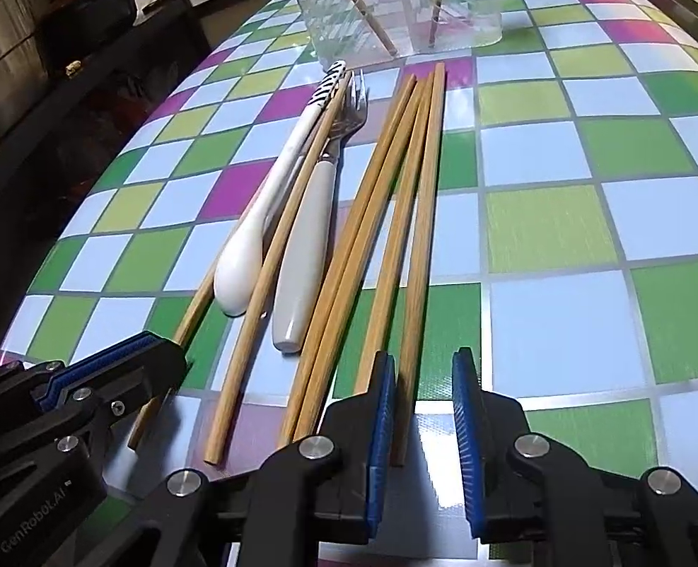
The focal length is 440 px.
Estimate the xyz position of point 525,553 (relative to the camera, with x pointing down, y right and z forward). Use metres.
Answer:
(0.071, 0.042, 0.089)

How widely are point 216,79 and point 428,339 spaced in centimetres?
34.4

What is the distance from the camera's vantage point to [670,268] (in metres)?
0.119

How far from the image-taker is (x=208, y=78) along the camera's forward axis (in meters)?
0.374

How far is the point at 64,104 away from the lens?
1.763ft

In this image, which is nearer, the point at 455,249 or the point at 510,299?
the point at 510,299

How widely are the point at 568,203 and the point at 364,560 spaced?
0.478 ft

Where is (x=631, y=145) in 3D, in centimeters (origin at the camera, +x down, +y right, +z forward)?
(-6.2, 12.6, 15.9)

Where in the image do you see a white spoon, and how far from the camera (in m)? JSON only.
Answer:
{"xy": [237, 269], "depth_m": 0.172}

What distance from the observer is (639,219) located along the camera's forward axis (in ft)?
0.445

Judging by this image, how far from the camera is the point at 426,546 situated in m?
0.099

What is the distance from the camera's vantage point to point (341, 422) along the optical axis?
0.303 feet

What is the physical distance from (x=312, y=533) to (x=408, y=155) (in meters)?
0.169

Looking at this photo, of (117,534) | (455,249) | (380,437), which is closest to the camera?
(117,534)

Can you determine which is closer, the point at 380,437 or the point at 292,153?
the point at 380,437

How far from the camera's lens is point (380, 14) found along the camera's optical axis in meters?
0.263

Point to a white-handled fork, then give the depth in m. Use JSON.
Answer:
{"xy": [303, 257], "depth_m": 0.167}

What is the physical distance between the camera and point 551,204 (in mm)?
155

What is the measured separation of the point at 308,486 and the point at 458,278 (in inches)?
3.81
